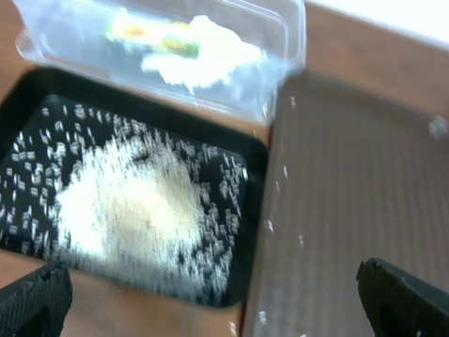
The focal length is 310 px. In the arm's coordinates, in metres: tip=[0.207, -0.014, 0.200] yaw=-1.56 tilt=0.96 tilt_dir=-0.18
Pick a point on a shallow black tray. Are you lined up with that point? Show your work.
Shallow black tray: at (47, 82)
Where the gripper would land if lowered vertically: (150, 309)
Offset right in the picture ≈ -0.136 m
Offset up in the picture ≈ 0.219 m
Picture right, in the arm's axes = (cos(yaw), sin(yaw)) = (cos(-1.56), sin(-1.56)) = (0.011, -1.000)
Picture up, in the arm's axes = (-sin(yaw), cos(yaw)) = (1.000, 0.011)
Move = offset right · picture right + offset up · picture up = -0.136 · (0.011, -1.000) + 0.219 · (1.000, 0.011) = (0.218, 0.138) m
Target = tip + move = (0.207, -0.014) + (0.218, 0.138) = (0.425, 0.124) m
Distance to move = √(0.218² + 0.138²) = 0.258 m
Lined up (within 0.02 m)? 0.258 ≥ 0.02, so no
